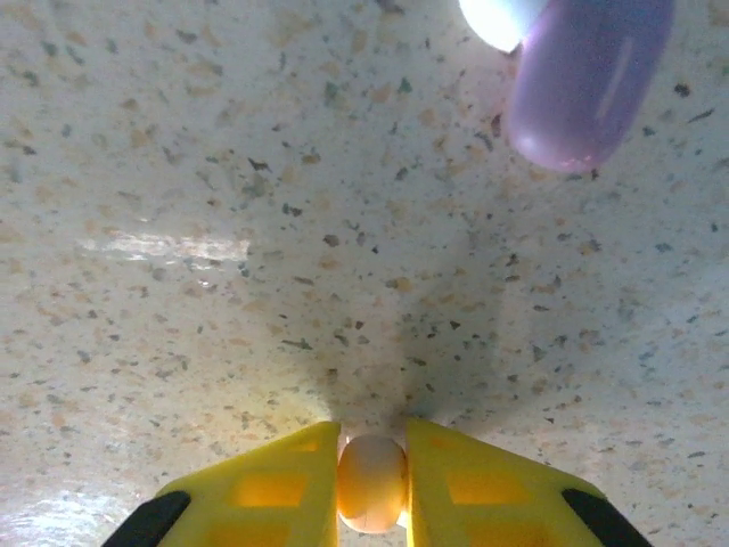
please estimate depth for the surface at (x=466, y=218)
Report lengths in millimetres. 68mm
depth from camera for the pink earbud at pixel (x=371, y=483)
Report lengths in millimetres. 83mm
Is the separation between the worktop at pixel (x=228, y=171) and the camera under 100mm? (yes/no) yes
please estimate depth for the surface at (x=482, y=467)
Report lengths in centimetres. 7.0cm
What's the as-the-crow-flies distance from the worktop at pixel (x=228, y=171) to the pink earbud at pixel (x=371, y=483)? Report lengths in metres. 0.061m
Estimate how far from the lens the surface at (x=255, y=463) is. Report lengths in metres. 0.072m
